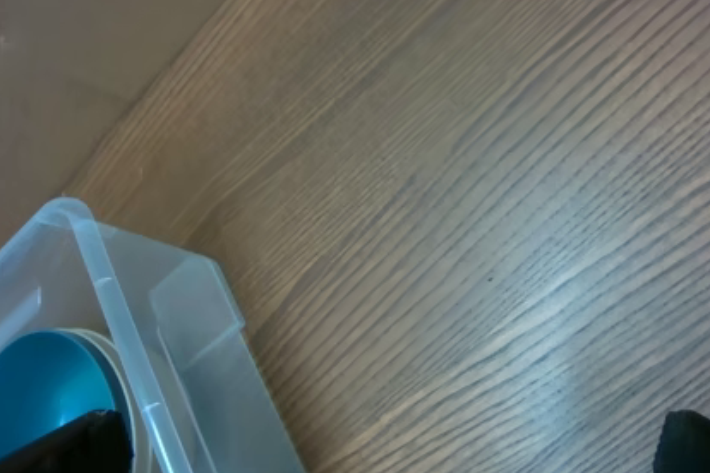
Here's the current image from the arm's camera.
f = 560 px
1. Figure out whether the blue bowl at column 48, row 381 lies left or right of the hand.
left
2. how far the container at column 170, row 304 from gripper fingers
approx. 0.399 metres
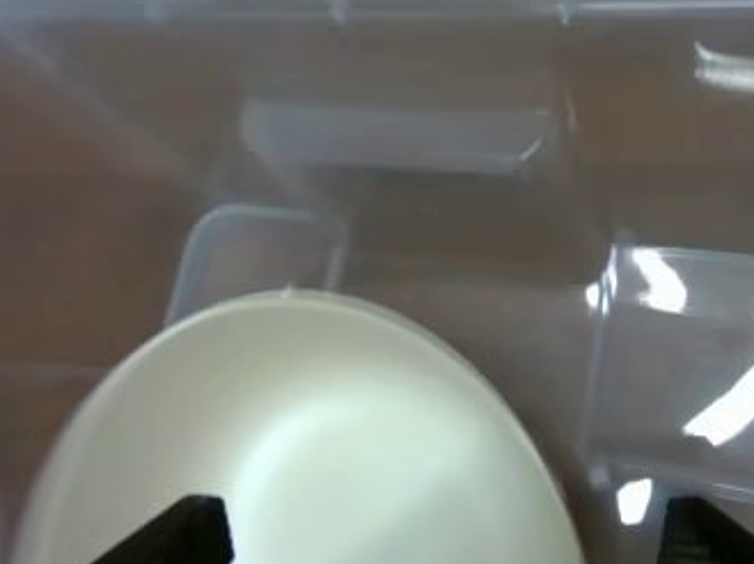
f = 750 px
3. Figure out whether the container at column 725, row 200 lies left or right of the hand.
right
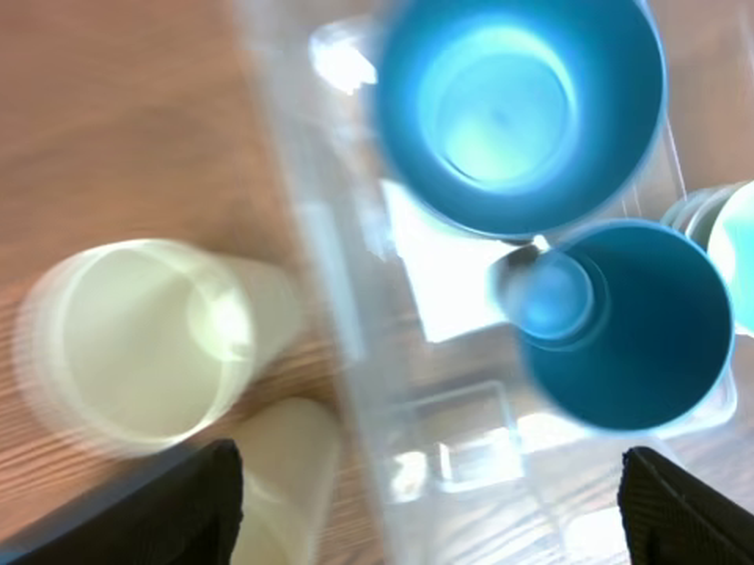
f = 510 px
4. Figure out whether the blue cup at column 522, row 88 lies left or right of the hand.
right
